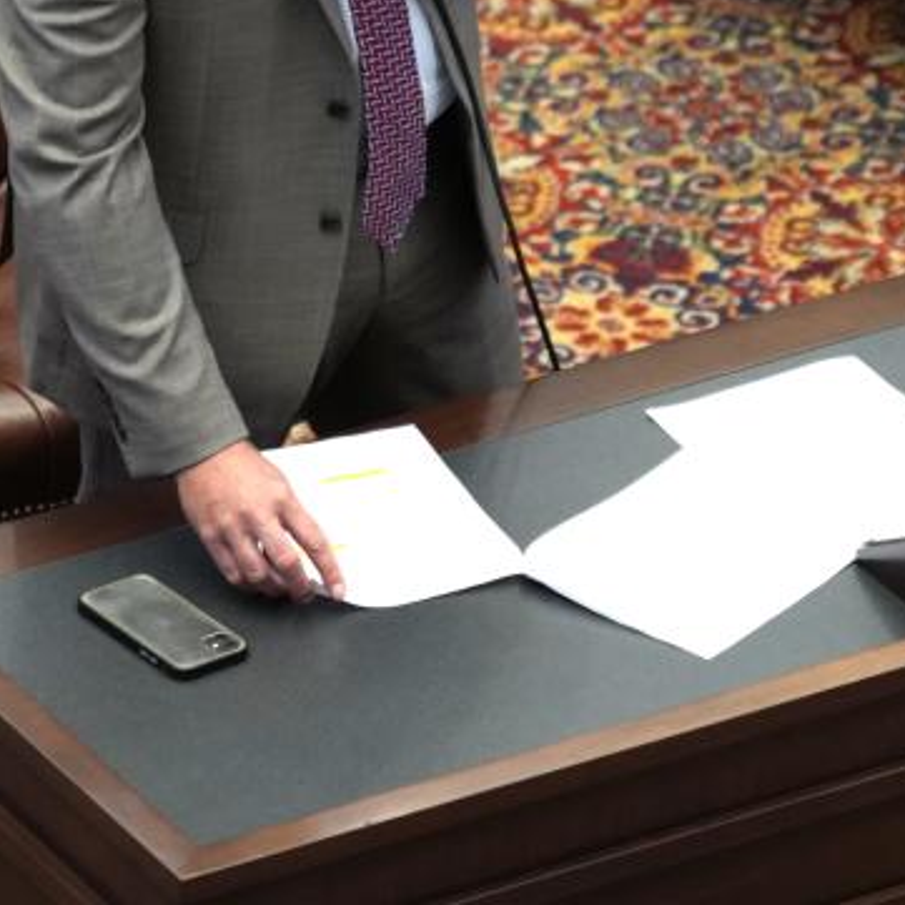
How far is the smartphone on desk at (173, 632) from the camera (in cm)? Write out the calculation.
Endpoints: (101, 584), (224, 667)
Actual span ~ 12.9 cm
Span in pixels = sqrt((224 - 101)**2 + (667 - 584)**2) = 148 px
Focal length ~ 8380 px
Depth = focal length * actual span / span in pixels = 8380 * 12.9 / 148 = 730.4 cm
